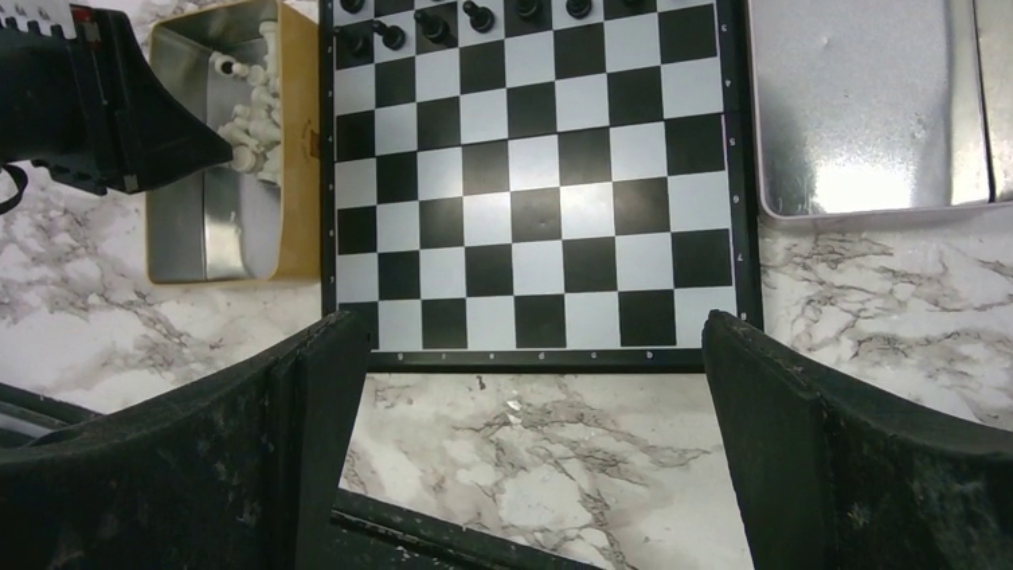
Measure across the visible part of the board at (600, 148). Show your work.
Physical size ≈ 27.8 cm
Edge pixels: (322, 152), (752, 146)
Apparent size = √((752 − 322)² + (152 − 146)²) = 430 px
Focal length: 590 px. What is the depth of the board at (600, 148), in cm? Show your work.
Distance from the camera = focal length × physical size / apparent size = 590 × 27.8 / 430 = 38.1 cm
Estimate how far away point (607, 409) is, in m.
0.346
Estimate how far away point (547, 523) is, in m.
0.353
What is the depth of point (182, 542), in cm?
7.6
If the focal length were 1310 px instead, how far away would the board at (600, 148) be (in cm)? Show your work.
Distance from the camera = focal length × physical size / apparent size = 1310 × 27.8 / 430 = 84.7 cm
